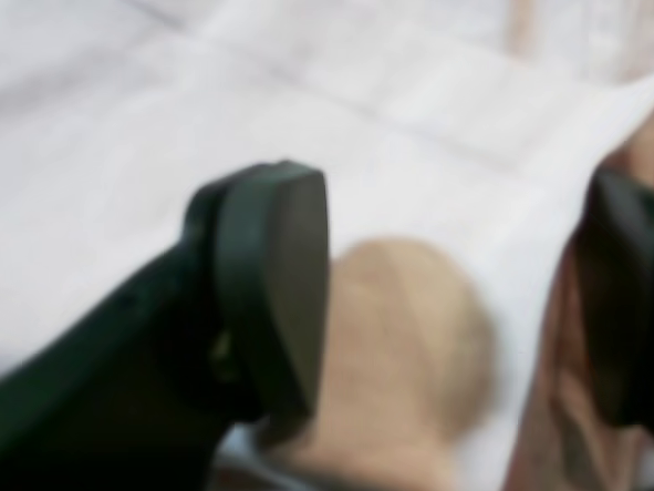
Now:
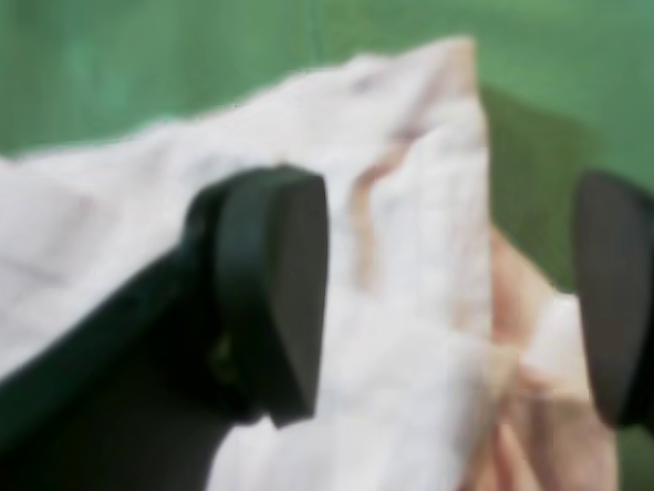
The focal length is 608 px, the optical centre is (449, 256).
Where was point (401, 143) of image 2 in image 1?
out of view
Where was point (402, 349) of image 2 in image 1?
[560, 118]
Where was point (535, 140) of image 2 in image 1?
out of view
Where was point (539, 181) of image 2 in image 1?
out of view
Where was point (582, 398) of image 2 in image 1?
out of view
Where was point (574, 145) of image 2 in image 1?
out of view
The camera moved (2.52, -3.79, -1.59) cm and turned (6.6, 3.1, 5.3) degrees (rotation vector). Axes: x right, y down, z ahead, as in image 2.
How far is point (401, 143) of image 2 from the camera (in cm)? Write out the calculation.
Same point in image 1: out of view, so can't triangulate
Depth by eye ~ 16.0 cm
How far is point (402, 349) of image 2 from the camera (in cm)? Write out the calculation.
Same point in image 1: (560, 118)
Lens distortion: small
With the camera's turn undone = (560, 118) rotated by (-6.6, -3.1, -5.3) degrees = (515, 183)
Parallax in y = 183 - 349 = -166 px
Pixels from centre = 183 - 256 = -73 px
Depth = (focal length * move down - pixels from centre * move ahead) / parallax = (608 * (-3.79) - (-73) * (-1.59)) / (-166) = (-2304.32 - 116.07) / (-166) = -2420.39 / (-166) = 14.6 cm
